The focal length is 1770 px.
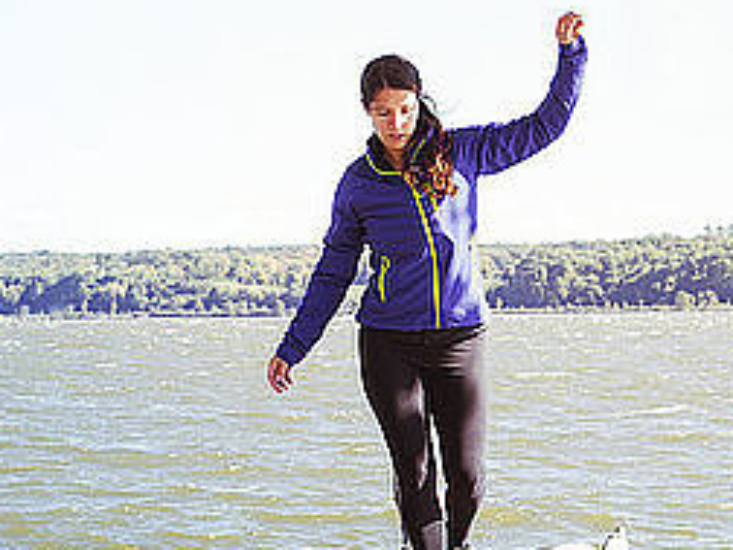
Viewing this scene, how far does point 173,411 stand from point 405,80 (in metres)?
51.6

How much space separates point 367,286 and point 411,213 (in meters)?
0.40

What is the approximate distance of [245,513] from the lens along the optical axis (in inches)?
1175

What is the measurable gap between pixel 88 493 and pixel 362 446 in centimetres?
1029

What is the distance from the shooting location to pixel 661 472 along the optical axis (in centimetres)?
3543

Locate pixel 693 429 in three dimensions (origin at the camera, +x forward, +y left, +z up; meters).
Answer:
(46.37, -8.62, -4.06)

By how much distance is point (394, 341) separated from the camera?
689 centimetres

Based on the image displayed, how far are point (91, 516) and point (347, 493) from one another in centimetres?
501

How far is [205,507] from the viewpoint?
101ft

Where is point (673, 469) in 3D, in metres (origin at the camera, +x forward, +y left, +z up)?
(36.02, -6.28, -3.99)

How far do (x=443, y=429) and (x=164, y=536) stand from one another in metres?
20.8

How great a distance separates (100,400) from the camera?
6592 centimetres

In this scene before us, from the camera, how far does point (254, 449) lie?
41953 millimetres

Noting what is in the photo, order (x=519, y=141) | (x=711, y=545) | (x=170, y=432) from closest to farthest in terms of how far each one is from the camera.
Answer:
1. (x=519, y=141)
2. (x=711, y=545)
3. (x=170, y=432)

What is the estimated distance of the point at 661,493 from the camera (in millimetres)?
31941

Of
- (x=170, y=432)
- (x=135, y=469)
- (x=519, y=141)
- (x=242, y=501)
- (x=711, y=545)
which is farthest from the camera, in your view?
(x=170, y=432)

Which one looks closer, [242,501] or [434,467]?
[434,467]

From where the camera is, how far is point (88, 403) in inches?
2520

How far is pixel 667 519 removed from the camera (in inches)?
1113

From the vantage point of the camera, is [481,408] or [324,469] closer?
[481,408]

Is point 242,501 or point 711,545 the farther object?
point 242,501

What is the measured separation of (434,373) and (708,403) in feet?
168

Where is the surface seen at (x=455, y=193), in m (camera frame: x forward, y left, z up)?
(6.83, -0.34, 0.31)
